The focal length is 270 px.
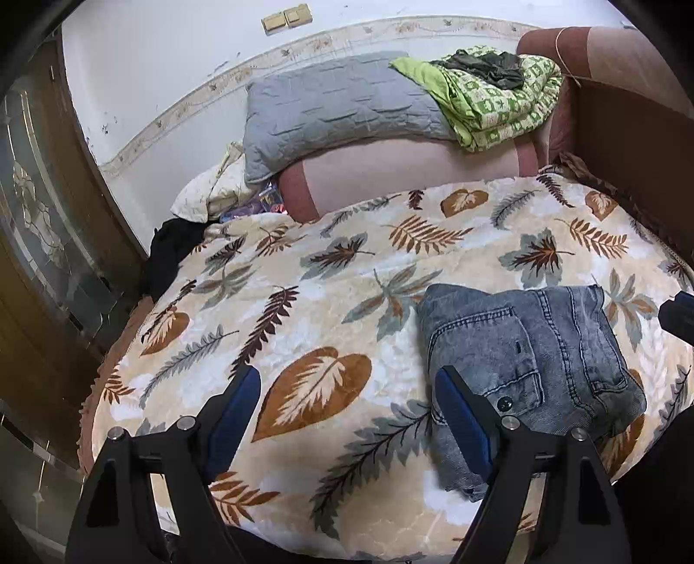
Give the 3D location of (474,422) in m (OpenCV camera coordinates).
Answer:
(0.043, 0.041, 0.074)

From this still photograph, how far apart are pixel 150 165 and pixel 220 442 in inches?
52.43

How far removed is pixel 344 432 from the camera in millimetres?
259

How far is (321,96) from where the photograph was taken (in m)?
0.585

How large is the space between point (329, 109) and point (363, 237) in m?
0.376

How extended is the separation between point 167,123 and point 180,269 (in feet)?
2.243

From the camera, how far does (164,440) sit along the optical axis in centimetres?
6.1

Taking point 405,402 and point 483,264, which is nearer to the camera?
point 405,402

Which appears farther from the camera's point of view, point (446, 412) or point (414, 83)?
point (414, 83)

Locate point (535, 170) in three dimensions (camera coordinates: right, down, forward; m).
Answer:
(0.598, -0.401, 0.607)

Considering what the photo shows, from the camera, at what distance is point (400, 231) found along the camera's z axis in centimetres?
53.6

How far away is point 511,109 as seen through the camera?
17.25 inches

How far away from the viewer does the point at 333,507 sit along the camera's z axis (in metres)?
0.202

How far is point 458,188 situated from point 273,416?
2.190 feet

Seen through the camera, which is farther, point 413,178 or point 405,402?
point 413,178

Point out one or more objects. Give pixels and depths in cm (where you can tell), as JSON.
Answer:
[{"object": "grey pillow", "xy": [338, 104], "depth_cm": 57.0}, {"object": "wooden door", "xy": [39, 260]}, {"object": "brown headboard", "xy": [629, 143]}, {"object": "green patterned quilt", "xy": [490, 104], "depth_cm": 43.8}, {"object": "pink bolster", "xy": [412, 174], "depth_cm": 65.4}, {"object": "leaf-patterned blanket", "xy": [304, 304], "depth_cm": 44.4}]

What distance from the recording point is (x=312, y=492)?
0.217 m

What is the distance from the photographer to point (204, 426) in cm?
7.2
